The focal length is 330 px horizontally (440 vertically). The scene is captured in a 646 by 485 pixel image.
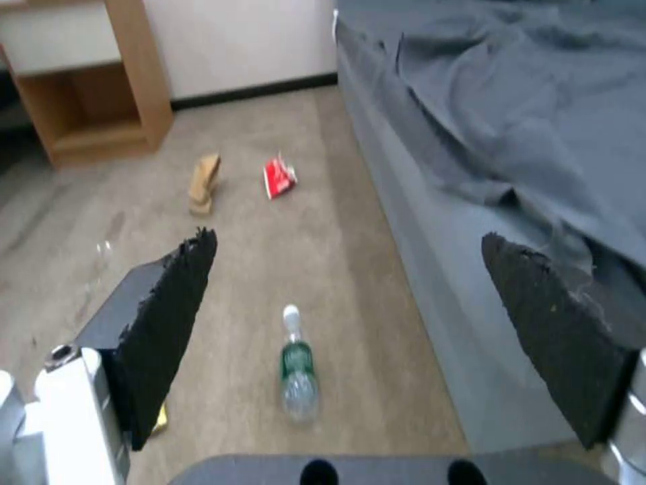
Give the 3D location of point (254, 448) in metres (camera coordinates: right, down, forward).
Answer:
(-0.111, 0.245, 0.524)

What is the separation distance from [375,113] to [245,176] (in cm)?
56.0

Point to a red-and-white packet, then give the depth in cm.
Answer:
(279,176), 105.9 cm

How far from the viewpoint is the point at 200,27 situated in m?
1.513

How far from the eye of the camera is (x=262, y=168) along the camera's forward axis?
1.174 meters

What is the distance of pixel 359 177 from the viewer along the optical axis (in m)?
1.067

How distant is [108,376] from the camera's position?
0.064 meters

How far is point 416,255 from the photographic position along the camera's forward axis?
619 millimetres

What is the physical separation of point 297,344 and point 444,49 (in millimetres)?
497

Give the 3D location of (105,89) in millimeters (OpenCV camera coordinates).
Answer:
(-1010, -543, 1507)

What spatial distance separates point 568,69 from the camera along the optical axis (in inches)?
22.43

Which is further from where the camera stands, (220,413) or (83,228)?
(83,228)

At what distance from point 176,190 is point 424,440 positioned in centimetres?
97.4

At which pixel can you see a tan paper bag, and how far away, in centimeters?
(204,182), 99.4 centimeters

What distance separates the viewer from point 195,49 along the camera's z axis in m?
1.552

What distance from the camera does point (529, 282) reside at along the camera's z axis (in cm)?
9.9

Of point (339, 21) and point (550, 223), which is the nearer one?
point (550, 223)

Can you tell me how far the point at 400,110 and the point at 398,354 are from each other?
13.28 inches

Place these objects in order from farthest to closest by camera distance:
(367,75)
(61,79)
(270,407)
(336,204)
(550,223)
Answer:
(61,79)
(336,204)
(367,75)
(270,407)
(550,223)

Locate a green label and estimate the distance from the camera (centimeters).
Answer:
(297, 367), 53.5 centimeters
